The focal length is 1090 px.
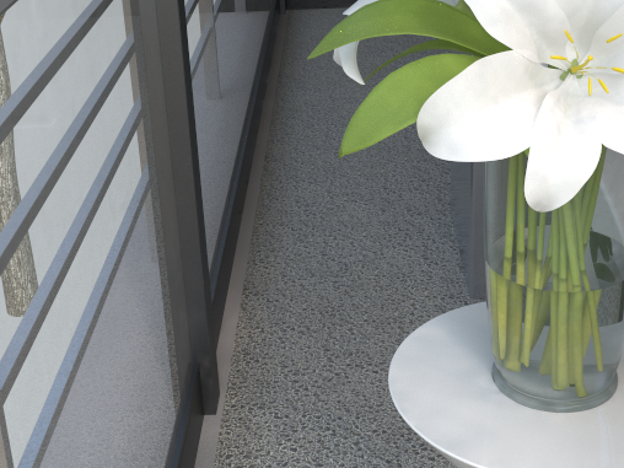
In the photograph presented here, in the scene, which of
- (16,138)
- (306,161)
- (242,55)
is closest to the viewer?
(16,138)

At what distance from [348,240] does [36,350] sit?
1021mm

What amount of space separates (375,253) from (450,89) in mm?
1617

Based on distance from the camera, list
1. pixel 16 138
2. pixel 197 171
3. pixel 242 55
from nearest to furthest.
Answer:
pixel 16 138 → pixel 197 171 → pixel 242 55

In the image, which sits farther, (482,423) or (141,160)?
(141,160)

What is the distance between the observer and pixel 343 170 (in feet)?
9.06

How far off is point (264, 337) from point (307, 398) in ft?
0.72

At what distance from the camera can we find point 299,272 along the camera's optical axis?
2.28 metres

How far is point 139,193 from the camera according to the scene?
243 cm

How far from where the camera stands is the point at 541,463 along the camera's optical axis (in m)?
0.94

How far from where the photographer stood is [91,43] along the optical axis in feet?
4.73

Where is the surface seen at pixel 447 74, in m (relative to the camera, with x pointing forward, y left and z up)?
(0.79, -0.10, 0.12)

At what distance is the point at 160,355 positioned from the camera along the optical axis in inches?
94.7

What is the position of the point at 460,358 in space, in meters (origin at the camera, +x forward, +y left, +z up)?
(1.09, -0.15, -0.12)

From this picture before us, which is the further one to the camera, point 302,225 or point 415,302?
point 302,225

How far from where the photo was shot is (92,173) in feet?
4.72

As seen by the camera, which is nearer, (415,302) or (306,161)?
(415,302)

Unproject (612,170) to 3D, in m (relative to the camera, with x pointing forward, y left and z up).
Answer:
(0.89, -0.25, 0.05)

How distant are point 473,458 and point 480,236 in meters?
1.17

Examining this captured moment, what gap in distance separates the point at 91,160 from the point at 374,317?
0.82m

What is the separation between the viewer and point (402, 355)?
43.4 inches

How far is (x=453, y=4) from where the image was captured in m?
0.94

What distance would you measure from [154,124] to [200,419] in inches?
28.1
